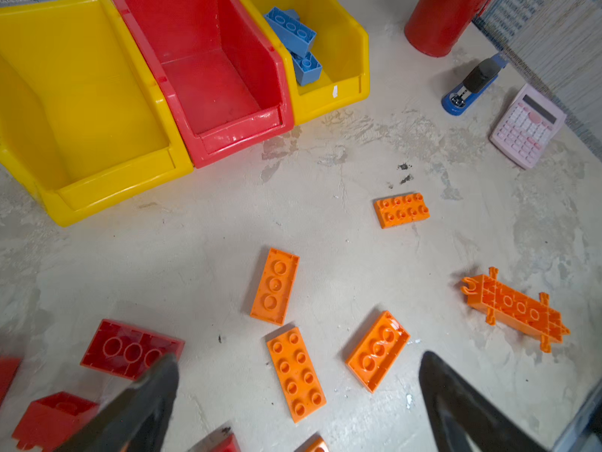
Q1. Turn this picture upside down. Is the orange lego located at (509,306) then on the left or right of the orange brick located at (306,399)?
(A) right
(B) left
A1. (B)

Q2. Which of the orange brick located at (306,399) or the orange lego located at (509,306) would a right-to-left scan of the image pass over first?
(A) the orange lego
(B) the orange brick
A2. (A)

